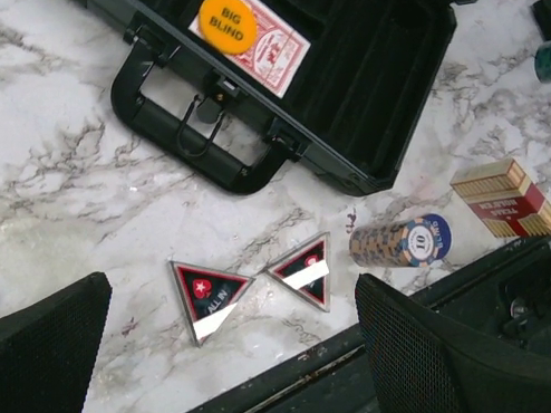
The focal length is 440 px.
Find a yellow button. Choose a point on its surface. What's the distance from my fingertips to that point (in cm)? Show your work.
Where the fingertips would meet: at (231, 283), depth ≈ 14.9 cm
Yellow button: at (226, 20), depth ≈ 33.9 cm
Forward = object depth − fingertip depth = 33.9 − 14.9 = 19.0 cm
Right of the fingertips ≈ -1.2 cm
Down from the fingertips ≈ -18.0 cm
Total distance = √(forward² + right² + down²) = √(19.0² + (-1.2)² + (-18.0)²) = 26.2 cm
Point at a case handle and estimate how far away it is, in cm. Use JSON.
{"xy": [139, 113], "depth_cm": 31.5}
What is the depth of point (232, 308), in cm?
34.8
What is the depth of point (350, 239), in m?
0.406
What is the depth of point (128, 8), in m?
0.292
